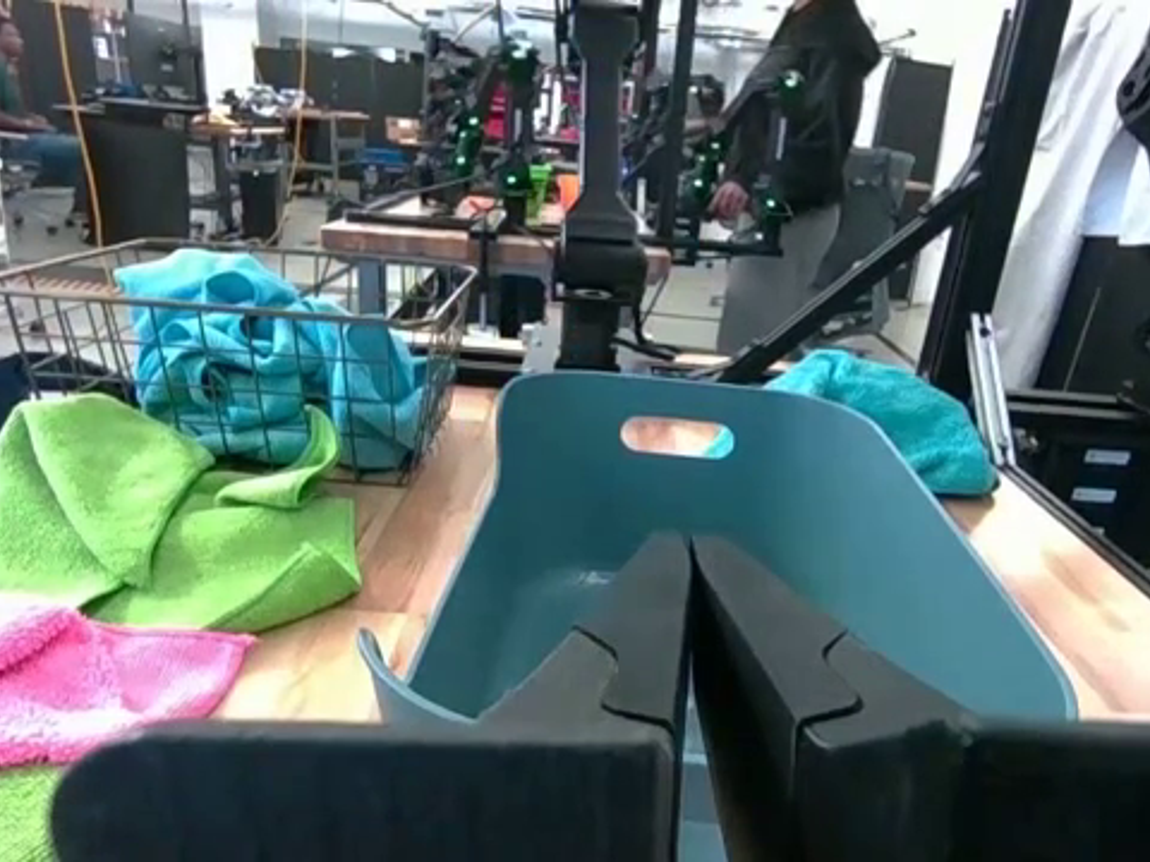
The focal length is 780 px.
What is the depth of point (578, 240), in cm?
70.5
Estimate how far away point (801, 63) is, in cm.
199.5
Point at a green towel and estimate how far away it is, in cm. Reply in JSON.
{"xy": [156, 539], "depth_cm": 41.8}
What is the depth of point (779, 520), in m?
0.431
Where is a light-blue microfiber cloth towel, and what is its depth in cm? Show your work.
Pixel: (231, 369)
Opposite edges: (256, 461), (276, 276)
Size in pixels = √((276 − 256)² + (461 − 276)²) = 186 px
Actual size ≈ 12.9 cm
Depth = focal length × actual size ÷ size in pixels = 780 × 12.9 ÷ 186 = 54.1 cm
